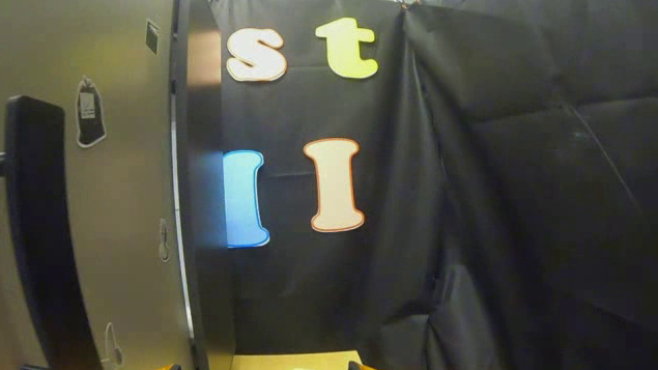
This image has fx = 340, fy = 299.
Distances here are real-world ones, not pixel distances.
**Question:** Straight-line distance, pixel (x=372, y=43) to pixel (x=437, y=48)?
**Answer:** 10.0 inches

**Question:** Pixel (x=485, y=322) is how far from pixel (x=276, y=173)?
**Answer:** 29.9 inches

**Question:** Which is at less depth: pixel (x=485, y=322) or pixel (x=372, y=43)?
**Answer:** Pixel (x=485, y=322)

